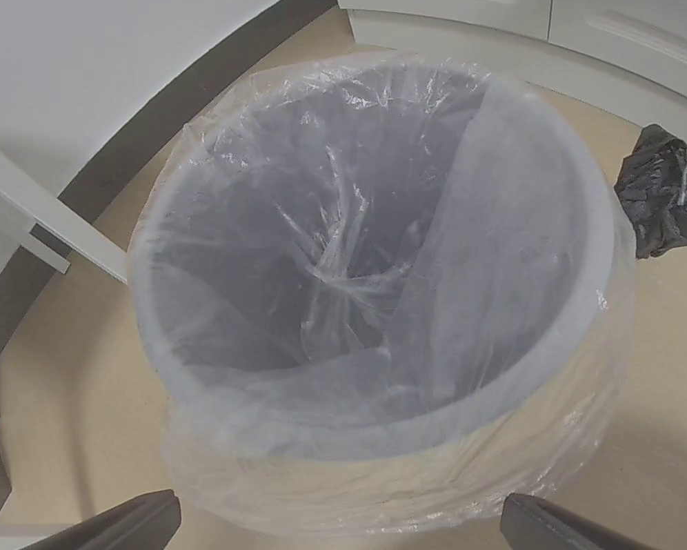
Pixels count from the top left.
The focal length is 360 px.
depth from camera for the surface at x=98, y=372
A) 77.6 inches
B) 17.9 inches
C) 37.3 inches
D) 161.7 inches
B
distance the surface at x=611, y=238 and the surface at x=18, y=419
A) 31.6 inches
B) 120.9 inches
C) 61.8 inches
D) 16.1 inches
A
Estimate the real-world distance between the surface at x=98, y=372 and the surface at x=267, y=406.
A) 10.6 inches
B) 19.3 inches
B
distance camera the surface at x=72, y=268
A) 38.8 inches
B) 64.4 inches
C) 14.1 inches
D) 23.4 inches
D
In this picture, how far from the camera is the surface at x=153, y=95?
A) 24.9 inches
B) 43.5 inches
A
